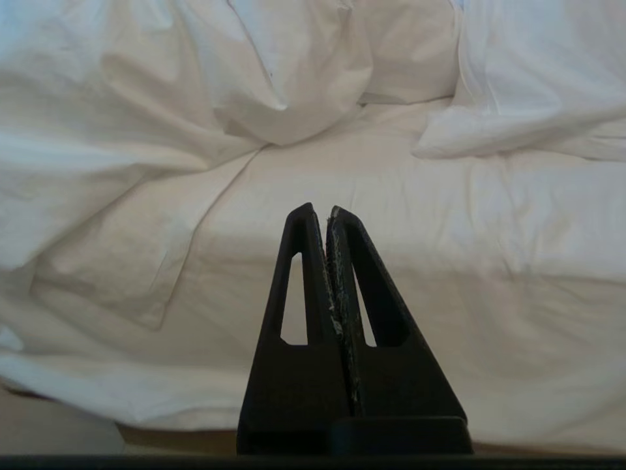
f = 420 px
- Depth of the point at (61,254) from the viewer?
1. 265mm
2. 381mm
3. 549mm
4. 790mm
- 2
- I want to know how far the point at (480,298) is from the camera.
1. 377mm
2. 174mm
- 1
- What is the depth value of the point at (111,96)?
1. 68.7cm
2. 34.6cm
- 2
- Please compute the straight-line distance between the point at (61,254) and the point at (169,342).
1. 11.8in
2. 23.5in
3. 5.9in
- 3
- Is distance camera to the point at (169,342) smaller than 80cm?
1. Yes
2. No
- 1
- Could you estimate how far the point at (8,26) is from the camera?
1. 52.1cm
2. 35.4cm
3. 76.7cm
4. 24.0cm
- 2
